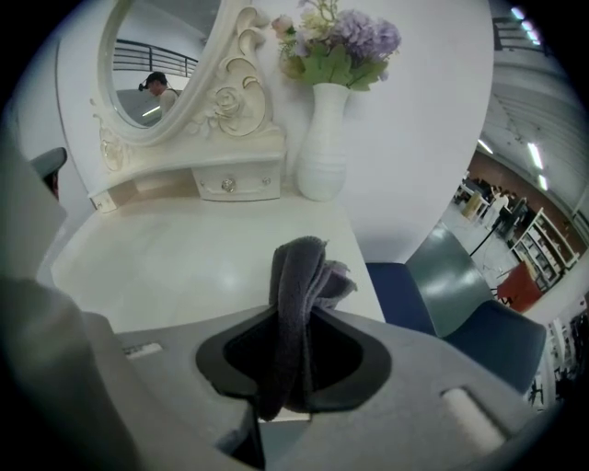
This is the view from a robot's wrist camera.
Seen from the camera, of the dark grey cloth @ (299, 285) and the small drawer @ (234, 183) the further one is the small drawer.
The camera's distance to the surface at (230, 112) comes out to 22.0 centimetres.
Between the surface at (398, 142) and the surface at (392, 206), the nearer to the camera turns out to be the surface at (398, 142).
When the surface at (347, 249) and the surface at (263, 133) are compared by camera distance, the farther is the surface at (263, 133).
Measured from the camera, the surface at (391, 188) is 38.8 centimetres away.
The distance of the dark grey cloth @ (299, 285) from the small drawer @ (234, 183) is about 21.7 centimetres.
